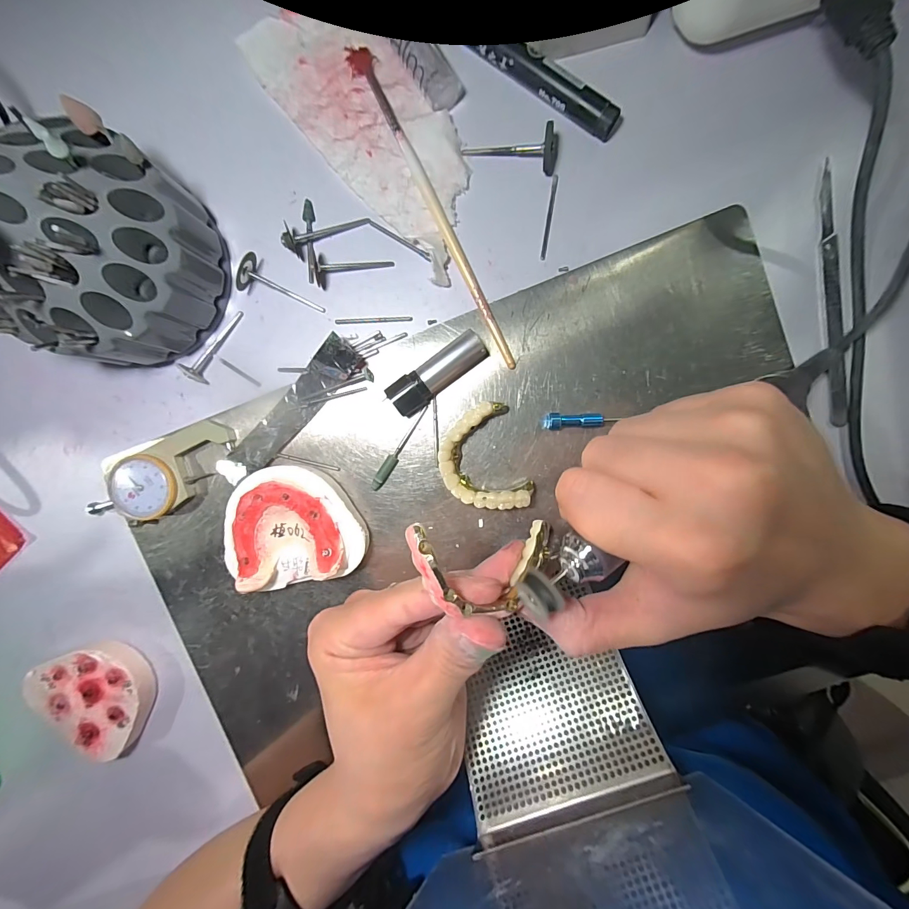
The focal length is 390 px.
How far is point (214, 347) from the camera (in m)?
0.217
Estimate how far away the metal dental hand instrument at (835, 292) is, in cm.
21.3
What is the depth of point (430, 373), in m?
0.206
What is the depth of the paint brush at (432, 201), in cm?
21.1
